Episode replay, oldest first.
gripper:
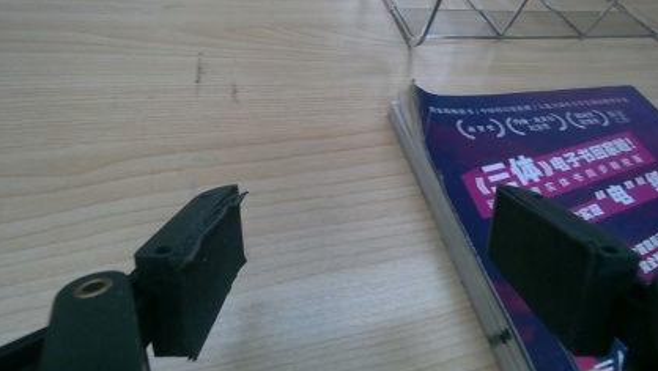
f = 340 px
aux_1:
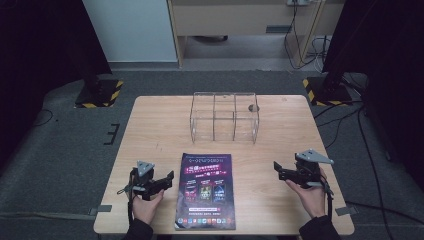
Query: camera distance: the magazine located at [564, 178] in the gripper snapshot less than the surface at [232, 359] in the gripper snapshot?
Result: no
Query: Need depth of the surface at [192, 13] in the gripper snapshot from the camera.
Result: Maybe 23.2 cm.
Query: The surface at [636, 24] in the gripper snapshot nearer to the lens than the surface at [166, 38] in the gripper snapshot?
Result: no
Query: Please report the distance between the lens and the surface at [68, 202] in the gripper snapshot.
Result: Approximately 14.6 cm.
